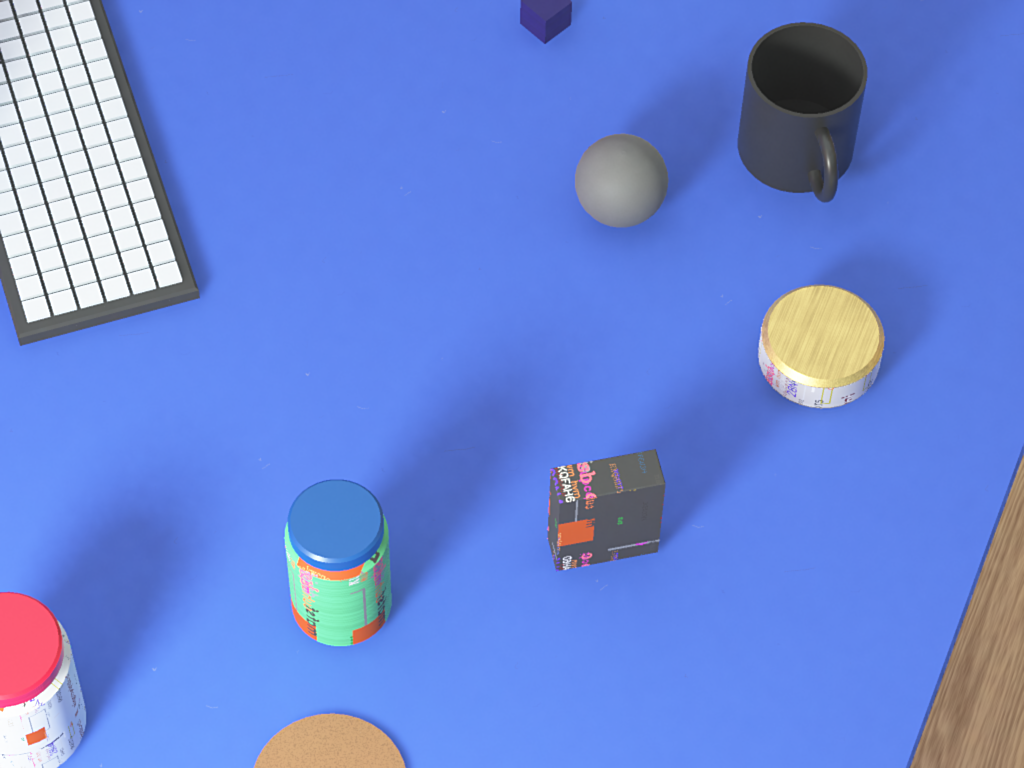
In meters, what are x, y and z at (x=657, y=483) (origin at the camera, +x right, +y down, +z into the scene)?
(0.094, 0.064, 1.941)

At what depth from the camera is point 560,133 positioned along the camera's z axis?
2205 millimetres

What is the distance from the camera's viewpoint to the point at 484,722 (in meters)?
1.95

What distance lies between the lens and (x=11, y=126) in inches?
85.85

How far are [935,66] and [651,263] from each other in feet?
0.92

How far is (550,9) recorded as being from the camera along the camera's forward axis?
7.321 feet

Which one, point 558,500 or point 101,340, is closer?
point 558,500

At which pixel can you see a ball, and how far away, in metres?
(621, 180), 2.109 metres

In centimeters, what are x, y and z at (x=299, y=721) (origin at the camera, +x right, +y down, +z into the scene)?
(-13.8, 21.9, 194.7)

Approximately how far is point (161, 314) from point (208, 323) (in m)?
0.03

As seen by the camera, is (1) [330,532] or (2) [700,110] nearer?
(1) [330,532]

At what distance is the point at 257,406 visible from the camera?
207.8 centimetres

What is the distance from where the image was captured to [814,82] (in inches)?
86.56

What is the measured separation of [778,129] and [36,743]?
0.68 meters

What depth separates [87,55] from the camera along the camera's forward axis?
87.24 inches

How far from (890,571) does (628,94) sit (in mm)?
433

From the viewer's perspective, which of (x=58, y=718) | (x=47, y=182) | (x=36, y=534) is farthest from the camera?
(x=47, y=182)

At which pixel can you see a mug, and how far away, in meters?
(802,86), 2.206 meters

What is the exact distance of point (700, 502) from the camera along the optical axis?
2042mm
